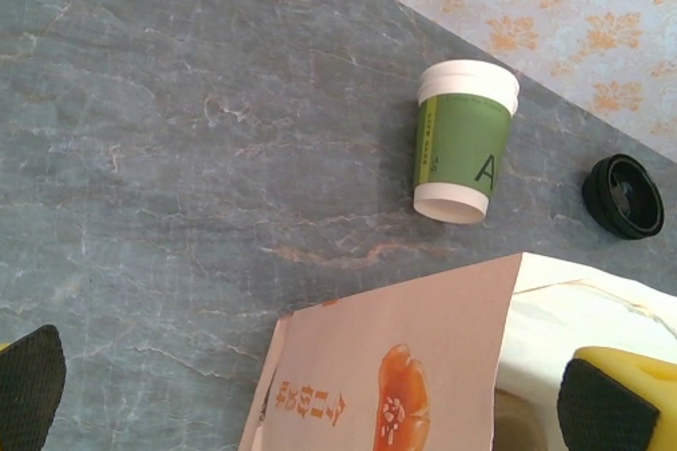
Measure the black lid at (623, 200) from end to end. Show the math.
Real size ~ 8.6 cm
Opposite edges: (604, 161), (642, 238)
Size in the image = sqrt((642 - 604)**2 + (238 - 161)**2) = 86 px
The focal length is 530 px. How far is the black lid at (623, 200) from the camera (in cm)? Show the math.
Depth = focal length * real size / size in the image = 530 * 8.6 / 86 = 53.0 cm
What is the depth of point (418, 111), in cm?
48.5
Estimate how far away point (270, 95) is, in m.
0.47
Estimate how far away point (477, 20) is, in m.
0.55
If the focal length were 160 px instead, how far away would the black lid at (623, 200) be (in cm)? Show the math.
Depth = focal length * real size / size in the image = 160 * 8.6 / 86 = 16.0 cm
